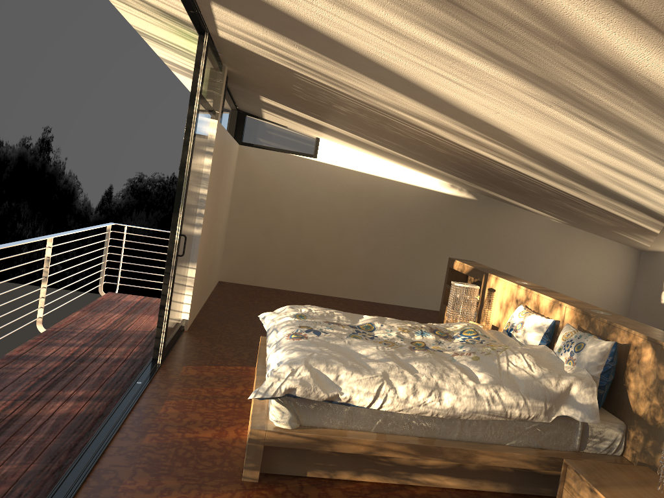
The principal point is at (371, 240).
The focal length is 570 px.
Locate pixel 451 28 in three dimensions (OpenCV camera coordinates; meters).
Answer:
(0.36, -0.95, 2.57)

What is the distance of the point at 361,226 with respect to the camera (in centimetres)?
855

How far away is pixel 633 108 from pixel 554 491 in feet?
6.89

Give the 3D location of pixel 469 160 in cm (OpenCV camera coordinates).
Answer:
(102, -84, 600)

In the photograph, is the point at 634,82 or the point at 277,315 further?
the point at 277,315

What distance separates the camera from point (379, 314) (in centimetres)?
779

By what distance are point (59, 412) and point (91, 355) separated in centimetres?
107

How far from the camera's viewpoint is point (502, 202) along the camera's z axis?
888cm

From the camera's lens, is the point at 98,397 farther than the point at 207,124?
No

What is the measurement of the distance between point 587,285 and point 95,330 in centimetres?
727

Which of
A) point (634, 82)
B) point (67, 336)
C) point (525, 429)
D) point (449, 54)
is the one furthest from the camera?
point (67, 336)

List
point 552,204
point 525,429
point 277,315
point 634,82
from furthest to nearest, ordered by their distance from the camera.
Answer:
point 552,204 → point 277,315 → point 525,429 → point 634,82

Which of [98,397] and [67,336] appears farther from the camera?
[67,336]

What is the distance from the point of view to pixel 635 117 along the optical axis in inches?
116

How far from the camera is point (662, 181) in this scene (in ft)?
13.5

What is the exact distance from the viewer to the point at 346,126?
6418 millimetres

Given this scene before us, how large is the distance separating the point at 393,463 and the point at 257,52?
3.02m

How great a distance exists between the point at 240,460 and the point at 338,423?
0.57 metres

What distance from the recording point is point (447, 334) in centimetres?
417

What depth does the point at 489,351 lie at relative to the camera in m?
3.56

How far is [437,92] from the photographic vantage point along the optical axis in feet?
12.2

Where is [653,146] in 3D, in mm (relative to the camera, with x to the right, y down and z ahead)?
(1640, -549, 3341)

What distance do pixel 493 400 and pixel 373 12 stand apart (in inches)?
81.7
